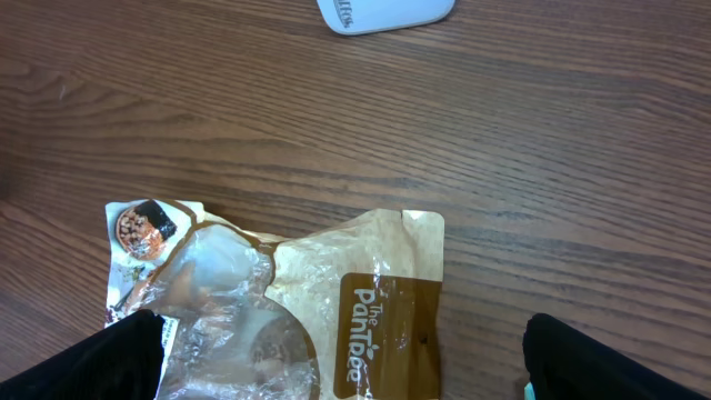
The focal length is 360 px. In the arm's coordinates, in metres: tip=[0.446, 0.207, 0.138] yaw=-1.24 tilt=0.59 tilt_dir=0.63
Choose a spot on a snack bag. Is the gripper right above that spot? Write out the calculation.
Snack bag: pixel (332, 300)
Where the gripper would land: (392, 285)
Error right in the picture ~ -0.033 m
Error up in the picture ~ -0.009 m
Picture right, in the arm's axes = (cos(yaw), sin(yaw)) = (cos(-1.24), sin(-1.24)) = (0.325, -0.946)
Picture up, in the arm's axes = (-sin(yaw), cos(yaw)) = (0.946, 0.325)
Move = error right * picture right + error up * picture up = -0.033 * (0.325, -0.946) + (-0.009) * (0.946, 0.325) = (-0.019, 0.028) m
Goal = tip + move = (0.446, 0.207) + (-0.019, 0.028) = (0.427, 0.235) m
Length of the move = sqrt((-0.019)**2 + 0.028**2) = 0.034 m
Lined up (within 0.02 m)? 0.034 >= 0.02, so no
